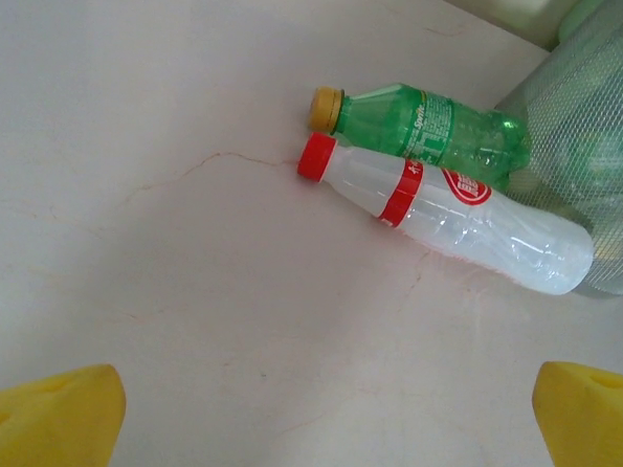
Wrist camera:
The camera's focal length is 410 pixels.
Q1. Is it the case that the point at (x=93, y=155) is closer to the camera than the yellow cap at (x=326, y=109)? Yes or no?
A1. Yes

Q2. What is the depth value of the bin at (x=603, y=170) in mm? No need to be exact. Just the number.
A2. 266

Q3. Depth reading at the red cap at (x=316, y=157) in mm? No need to be exact. Just the number.
A3. 260

Q4. How far is the point at (x=542, y=196) from me, looking through this camera in mm? No need to be exact. Just the number.
A4. 306

Q5. How far away from the viewer does the point at (x=515, y=333) sit in mm? No need to be exact. Just the number.
A5. 296

